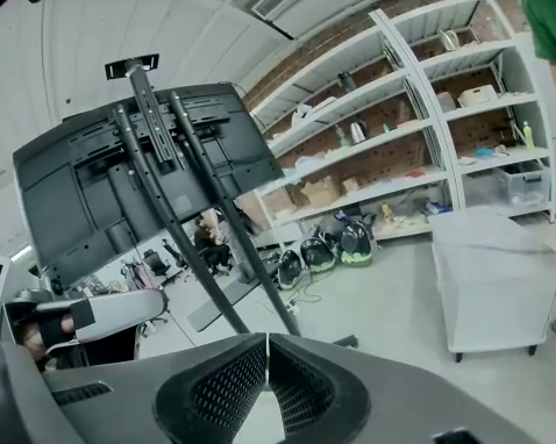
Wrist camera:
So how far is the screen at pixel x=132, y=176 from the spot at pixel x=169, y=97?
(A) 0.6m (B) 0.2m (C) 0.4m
C

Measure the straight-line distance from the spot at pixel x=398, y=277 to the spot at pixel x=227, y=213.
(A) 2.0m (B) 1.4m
B

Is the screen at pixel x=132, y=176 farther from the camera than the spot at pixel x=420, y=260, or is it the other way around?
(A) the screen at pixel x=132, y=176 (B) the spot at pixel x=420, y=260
B

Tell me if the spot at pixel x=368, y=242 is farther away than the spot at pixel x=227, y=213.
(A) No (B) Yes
B

